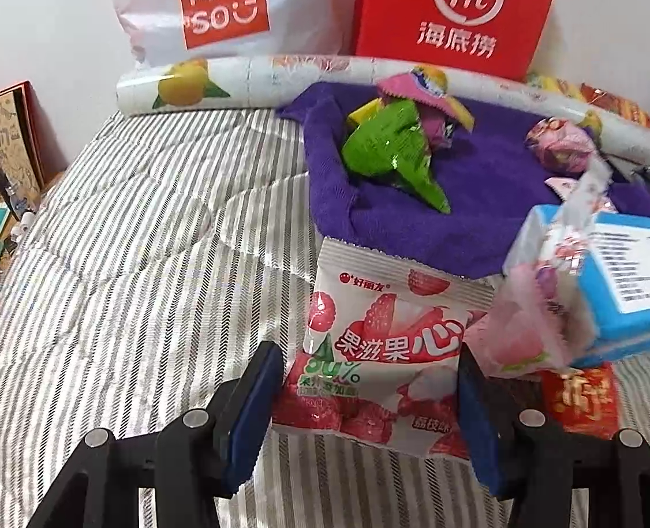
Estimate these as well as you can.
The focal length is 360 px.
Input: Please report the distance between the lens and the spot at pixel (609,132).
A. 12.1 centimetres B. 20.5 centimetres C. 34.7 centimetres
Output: C. 34.7 centimetres
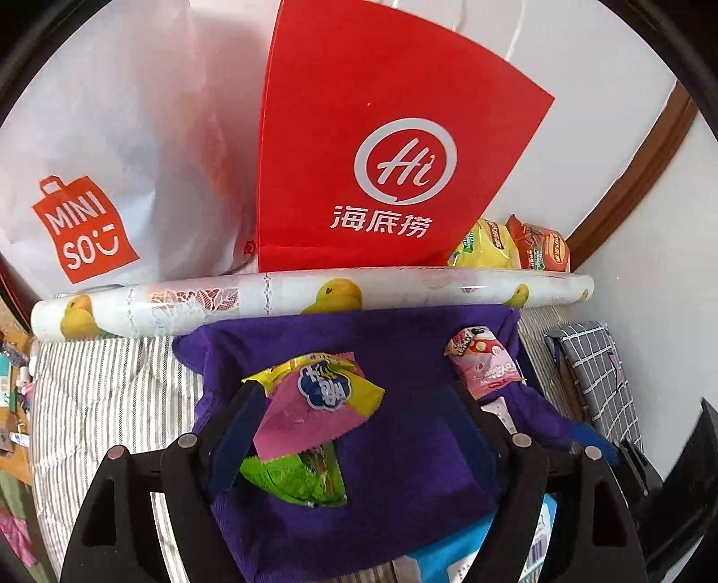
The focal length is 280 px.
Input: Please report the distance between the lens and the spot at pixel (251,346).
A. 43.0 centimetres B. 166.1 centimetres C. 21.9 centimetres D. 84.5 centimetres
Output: C. 21.9 centimetres
